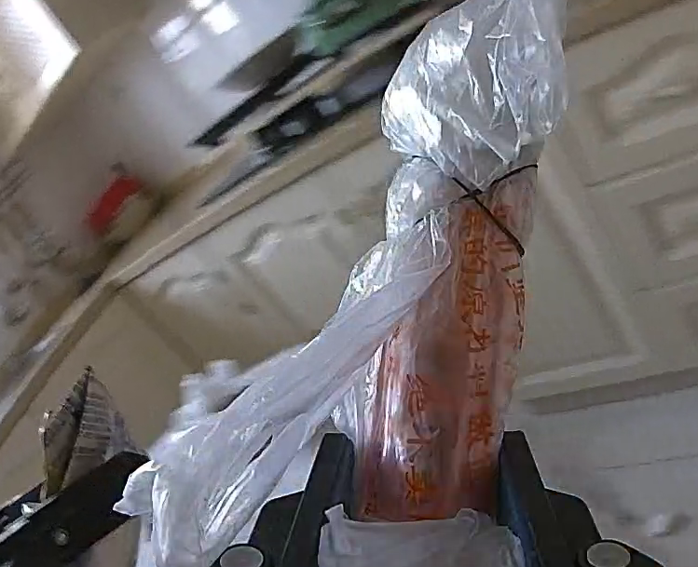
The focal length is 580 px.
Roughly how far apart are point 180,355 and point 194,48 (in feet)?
2.966

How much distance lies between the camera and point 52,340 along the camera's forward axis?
1.422 m

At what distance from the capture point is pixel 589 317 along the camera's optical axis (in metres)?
0.982

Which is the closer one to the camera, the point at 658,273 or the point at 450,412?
the point at 450,412

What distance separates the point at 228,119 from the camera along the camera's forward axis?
1140 millimetres

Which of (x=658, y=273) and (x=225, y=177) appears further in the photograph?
(x=225, y=177)

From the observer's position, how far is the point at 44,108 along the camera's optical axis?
161.8 cm

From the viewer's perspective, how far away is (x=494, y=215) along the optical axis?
108 millimetres

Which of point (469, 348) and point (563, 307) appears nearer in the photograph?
point (469, 348)

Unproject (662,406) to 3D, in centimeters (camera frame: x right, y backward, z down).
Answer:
(64.1, -104.5, 25.4)

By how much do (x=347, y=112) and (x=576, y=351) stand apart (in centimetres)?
62.7

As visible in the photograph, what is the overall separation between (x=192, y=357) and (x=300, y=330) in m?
0.460

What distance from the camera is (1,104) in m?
1.646

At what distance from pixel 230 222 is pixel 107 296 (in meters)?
0.540

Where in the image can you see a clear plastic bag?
[459, 286]

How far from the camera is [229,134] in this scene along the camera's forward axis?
1.183 meters

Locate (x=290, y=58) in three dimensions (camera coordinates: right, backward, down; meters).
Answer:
(-0.133, -1.156, -0.476)

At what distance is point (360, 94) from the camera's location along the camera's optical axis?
1.019 metres
